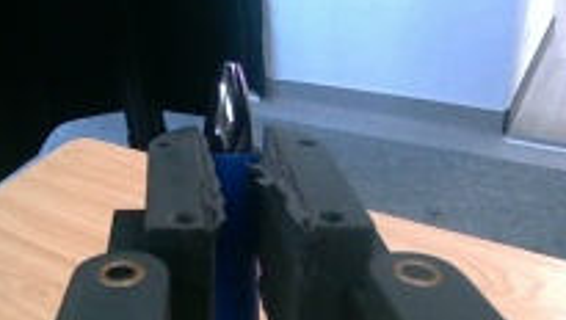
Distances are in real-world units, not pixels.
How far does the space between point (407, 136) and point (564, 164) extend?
403mm

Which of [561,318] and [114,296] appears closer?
[114,296]

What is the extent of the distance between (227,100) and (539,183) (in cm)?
165.0

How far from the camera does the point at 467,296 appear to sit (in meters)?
0.071

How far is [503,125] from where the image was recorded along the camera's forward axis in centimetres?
181.4

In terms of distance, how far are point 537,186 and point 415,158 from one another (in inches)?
11.95

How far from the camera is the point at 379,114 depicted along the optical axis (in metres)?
1.981

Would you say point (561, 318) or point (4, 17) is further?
point (4, 17)

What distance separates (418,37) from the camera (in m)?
1.807

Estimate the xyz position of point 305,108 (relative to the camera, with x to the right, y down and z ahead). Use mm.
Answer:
(65, -172, 2054)

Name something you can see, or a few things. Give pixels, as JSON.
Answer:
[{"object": "pen", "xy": [233, 238]}]

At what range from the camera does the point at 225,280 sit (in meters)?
0.096

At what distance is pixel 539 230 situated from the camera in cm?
147.9

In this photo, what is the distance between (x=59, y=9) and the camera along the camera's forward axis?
4.669ft

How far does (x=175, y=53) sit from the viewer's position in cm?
166.4

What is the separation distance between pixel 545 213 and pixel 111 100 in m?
1.140

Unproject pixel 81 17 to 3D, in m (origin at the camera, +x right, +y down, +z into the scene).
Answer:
(-0.525, -0.372, 1.495)

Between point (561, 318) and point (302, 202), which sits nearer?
point (302, 202)
